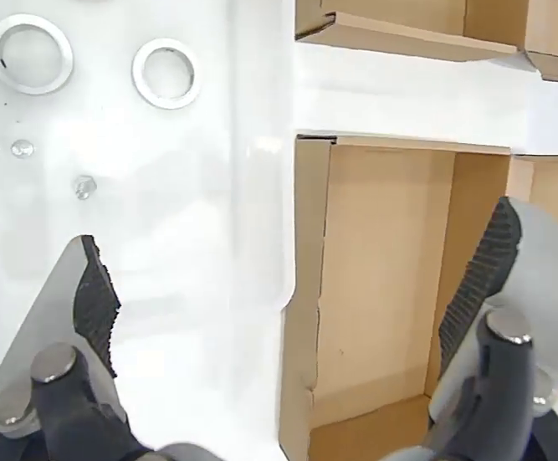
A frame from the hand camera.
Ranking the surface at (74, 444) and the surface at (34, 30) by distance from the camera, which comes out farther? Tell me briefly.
Probably the surface at (34, 30).
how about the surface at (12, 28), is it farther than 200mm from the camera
Yes
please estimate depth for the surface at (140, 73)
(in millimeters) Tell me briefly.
It's roughly 290mm from the lens.
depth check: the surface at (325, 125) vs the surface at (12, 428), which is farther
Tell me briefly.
The more distant is the surface at (325, 125).
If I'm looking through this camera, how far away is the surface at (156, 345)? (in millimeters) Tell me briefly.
Roughly 355mm.
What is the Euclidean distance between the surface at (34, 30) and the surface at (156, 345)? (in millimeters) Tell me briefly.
About 253mm apart.
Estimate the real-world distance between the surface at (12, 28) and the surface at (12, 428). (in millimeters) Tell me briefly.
Around 266mm, point to point.
